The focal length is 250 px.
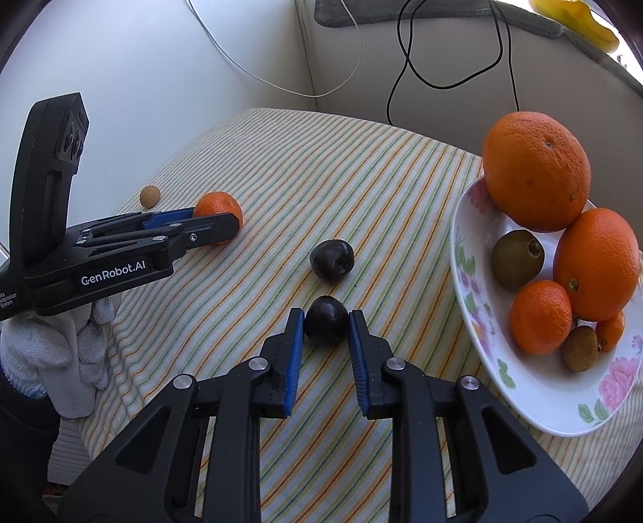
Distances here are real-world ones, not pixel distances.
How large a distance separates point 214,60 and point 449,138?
0.404 m

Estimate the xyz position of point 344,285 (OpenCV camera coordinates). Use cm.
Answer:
(1.2, 1.7, 13.8)

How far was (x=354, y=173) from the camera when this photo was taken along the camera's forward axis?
0.623ft

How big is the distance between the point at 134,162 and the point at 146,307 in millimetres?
223

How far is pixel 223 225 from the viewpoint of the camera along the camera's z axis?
0.147 meters

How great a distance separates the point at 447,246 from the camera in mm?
141

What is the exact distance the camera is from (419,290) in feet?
0.421

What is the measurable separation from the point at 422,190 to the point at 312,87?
0.420 m

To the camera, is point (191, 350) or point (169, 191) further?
point (169, 191)

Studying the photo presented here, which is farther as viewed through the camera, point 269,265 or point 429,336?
point 269,265

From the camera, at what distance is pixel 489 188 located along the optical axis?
11.3 cm

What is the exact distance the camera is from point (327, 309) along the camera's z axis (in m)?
0.111

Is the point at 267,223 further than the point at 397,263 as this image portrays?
Yes

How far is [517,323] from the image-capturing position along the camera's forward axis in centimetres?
8.5

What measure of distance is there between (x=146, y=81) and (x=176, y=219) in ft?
0.756

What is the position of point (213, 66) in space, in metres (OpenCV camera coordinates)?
(-0.162, -0.279, 0.262)

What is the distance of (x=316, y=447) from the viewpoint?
0.087 meters

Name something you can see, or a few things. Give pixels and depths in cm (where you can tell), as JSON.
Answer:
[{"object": "floral plate", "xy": [523, 402]}, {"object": "dark plum", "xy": [326, 321], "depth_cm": 10.9}]
